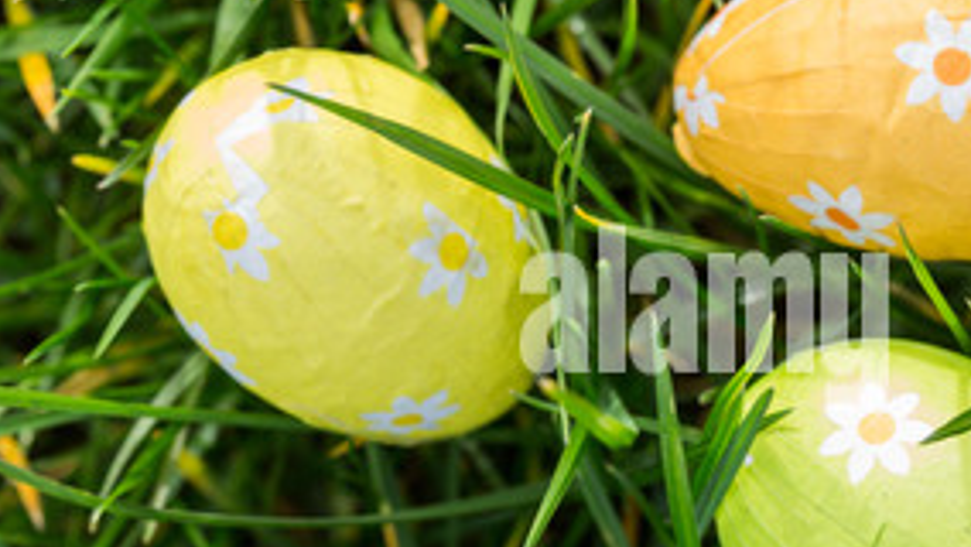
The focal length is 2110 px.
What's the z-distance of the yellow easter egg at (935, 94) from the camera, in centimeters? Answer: About 23.0 centimetres
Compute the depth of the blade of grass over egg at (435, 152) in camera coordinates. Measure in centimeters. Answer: About 23.7 centimetres
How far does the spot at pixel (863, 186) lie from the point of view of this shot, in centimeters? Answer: About 23.6 centimetres
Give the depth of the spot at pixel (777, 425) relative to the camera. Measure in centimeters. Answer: About 23.5 centimetres
